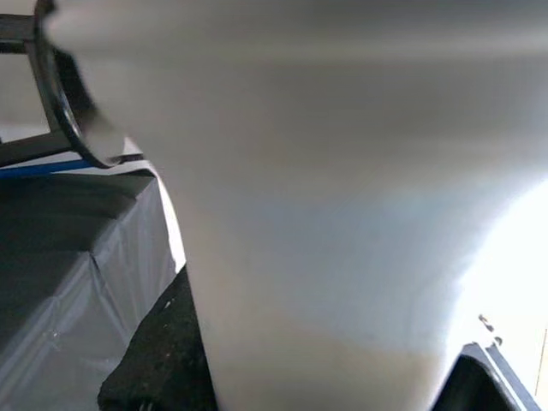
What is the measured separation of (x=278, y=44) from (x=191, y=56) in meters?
0.013

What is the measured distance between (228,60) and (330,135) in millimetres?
17

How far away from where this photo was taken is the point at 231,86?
0.044 m

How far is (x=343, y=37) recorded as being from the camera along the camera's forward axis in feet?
0.152

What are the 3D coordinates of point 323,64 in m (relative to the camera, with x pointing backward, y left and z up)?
(-0.043, -0.006, 0.017)

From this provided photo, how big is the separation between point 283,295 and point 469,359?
0.037 m

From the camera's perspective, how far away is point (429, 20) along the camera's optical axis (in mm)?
45

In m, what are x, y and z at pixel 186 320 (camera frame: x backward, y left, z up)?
(-0.061, 0.016, -0.021)

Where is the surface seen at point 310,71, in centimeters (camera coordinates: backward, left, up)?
(-4.3, -0.4, 1.6)

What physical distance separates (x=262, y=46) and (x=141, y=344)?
0.172 ft

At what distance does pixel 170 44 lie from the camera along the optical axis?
83 millimetres

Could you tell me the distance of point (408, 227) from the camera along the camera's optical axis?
0.045 m

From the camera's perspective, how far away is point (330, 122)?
0.042 metres

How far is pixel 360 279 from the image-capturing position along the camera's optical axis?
0.156ft

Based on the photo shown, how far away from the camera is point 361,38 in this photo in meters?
0.046

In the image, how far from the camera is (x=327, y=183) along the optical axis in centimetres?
4.3

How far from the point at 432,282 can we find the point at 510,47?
32mm
